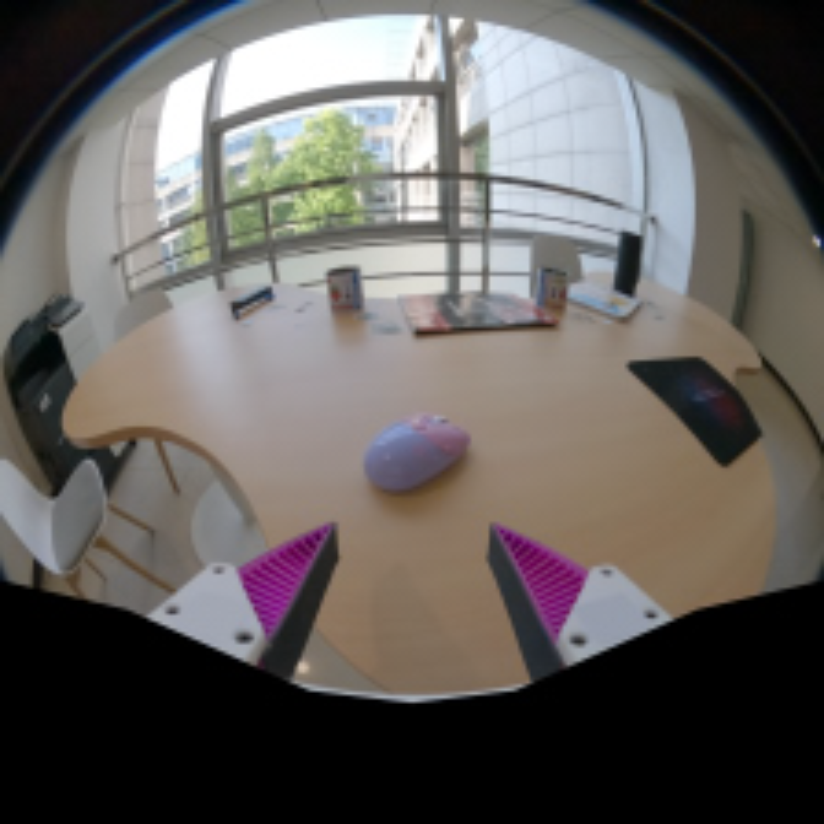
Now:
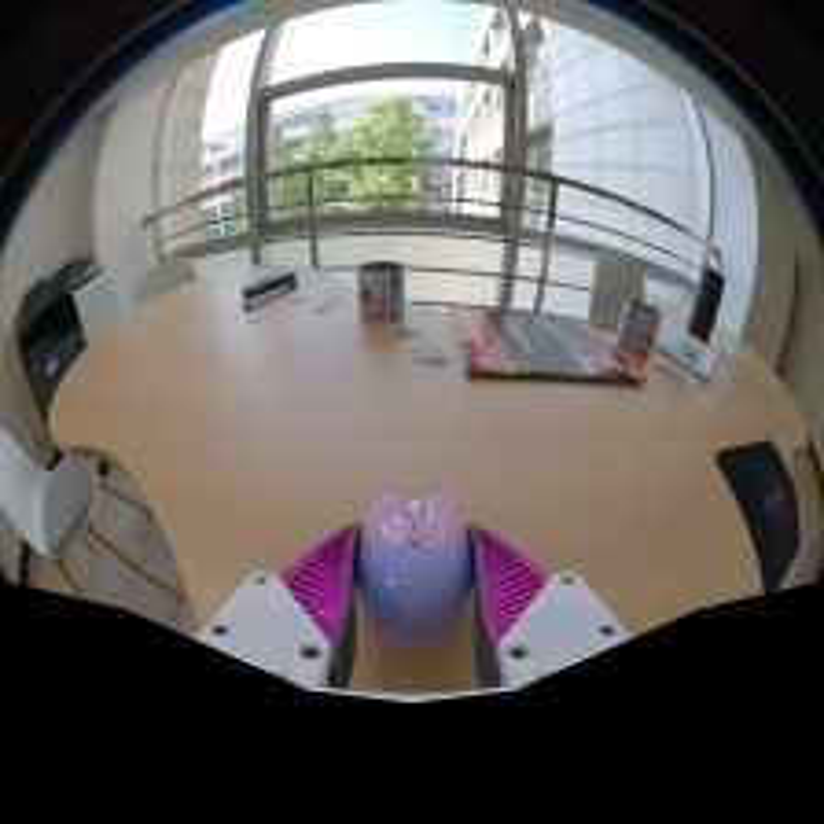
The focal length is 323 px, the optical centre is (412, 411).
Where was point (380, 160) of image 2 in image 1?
[324, 180]
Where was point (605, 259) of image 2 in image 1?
[539, 243]
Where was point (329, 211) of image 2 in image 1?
[278, 235]
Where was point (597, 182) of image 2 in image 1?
[532, 173]
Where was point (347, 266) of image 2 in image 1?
[305, 283]
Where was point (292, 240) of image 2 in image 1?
[252, 265]
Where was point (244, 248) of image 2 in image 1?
[208, 277]
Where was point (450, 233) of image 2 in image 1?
[396, 241]
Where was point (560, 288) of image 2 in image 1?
[503, 277]
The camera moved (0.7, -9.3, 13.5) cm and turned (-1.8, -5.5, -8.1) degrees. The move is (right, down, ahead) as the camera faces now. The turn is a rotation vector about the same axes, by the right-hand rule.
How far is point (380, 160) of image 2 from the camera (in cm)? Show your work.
Same point in image 1: (324, 180)
Lens distortion: too large to triangulate
Depth ~ 129.8 cm
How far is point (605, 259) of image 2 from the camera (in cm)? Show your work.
Same point in image 1: (539, 243)
Lens distortion: too large to triangulate
Depth ~ 113.8 cm
